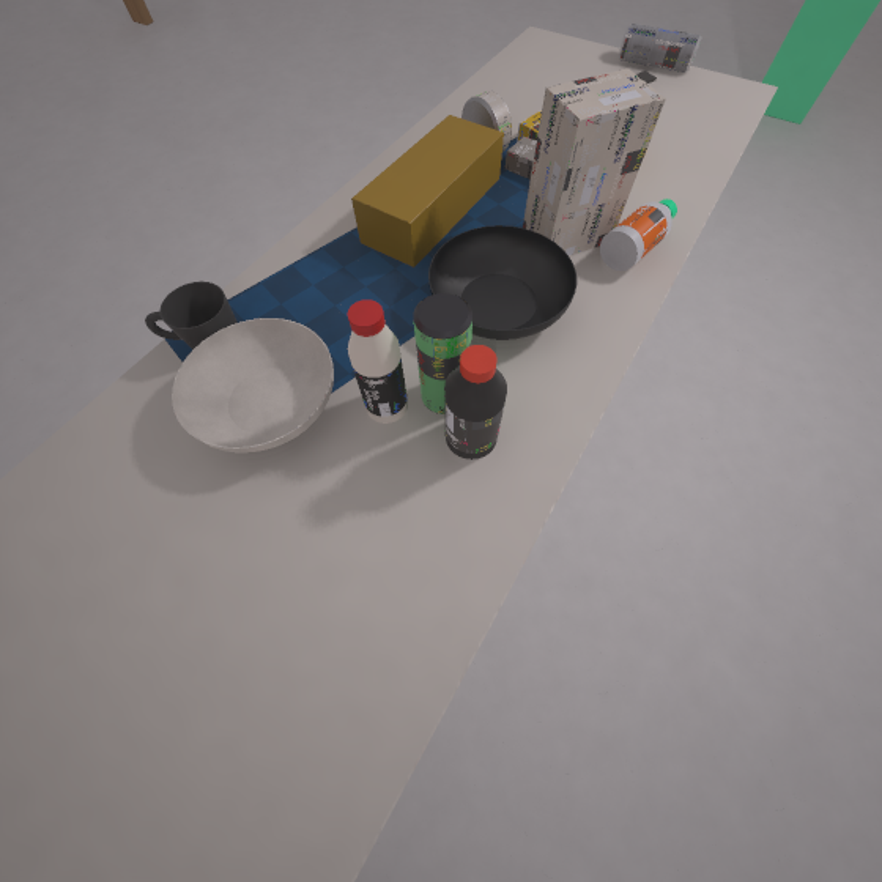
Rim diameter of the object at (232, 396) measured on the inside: 16.4 cm
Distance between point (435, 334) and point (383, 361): 5.5 cm
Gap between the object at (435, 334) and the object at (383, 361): 1.6 cm
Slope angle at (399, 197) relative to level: 0 deg
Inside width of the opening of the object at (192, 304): 7.0 cm
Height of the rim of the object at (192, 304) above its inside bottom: 5.6 cm
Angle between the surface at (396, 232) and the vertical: 0 deg
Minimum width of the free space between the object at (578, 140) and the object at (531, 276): 1.0 cm
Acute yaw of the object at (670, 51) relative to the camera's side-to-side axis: 26 deg
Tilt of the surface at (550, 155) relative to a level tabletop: 90 deg
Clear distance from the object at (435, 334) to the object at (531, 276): 4.6 cm
